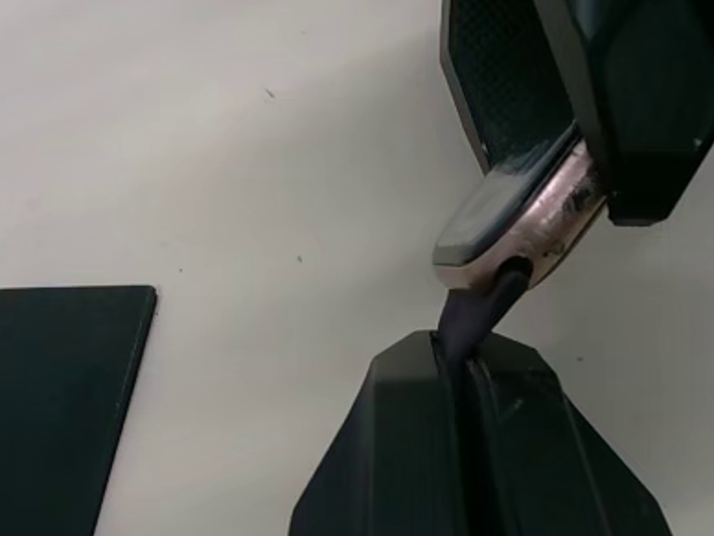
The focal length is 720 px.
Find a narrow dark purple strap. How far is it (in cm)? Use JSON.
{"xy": [468, 314], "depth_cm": 8.6}
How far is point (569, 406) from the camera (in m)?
0.073
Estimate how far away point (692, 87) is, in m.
0.074
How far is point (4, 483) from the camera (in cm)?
19.5
